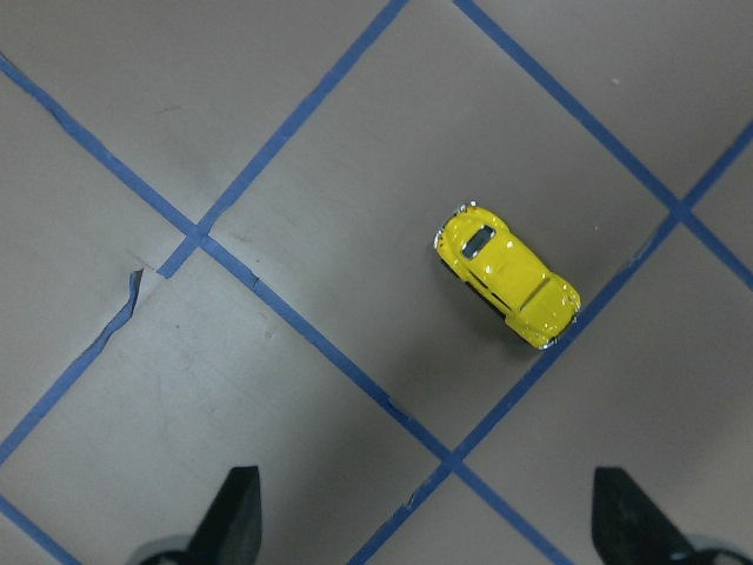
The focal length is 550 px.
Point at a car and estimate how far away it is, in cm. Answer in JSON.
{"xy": [477, 246], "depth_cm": 35.7}
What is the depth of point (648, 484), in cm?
40.4
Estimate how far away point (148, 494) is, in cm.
39.3
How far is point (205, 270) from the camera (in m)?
0.384
